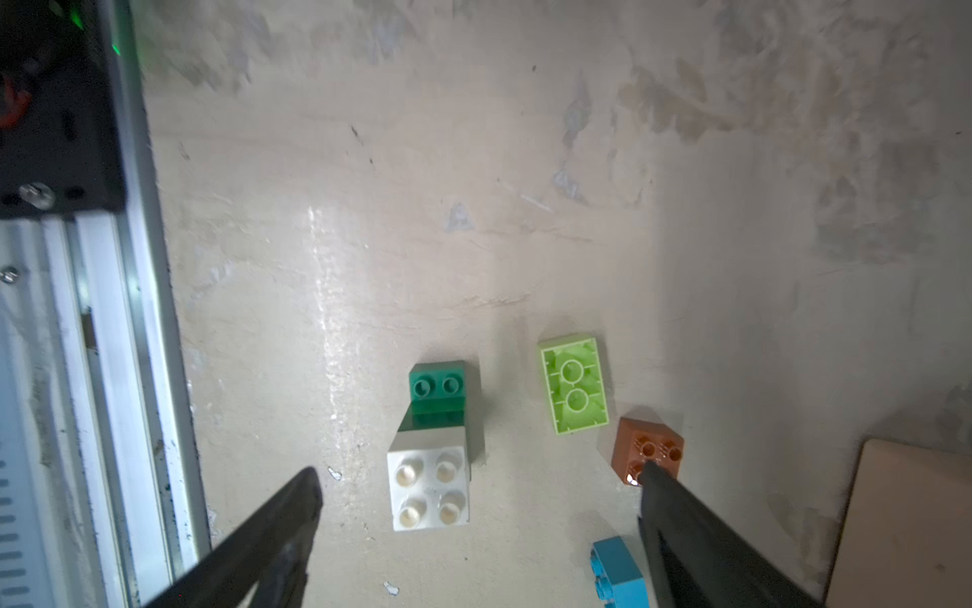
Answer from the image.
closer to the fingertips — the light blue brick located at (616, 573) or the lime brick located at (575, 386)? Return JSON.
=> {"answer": "lime brick"}
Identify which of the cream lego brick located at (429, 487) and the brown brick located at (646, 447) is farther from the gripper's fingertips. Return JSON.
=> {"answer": "brown brick"}
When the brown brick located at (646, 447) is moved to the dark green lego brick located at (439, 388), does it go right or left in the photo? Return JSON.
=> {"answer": "left"}
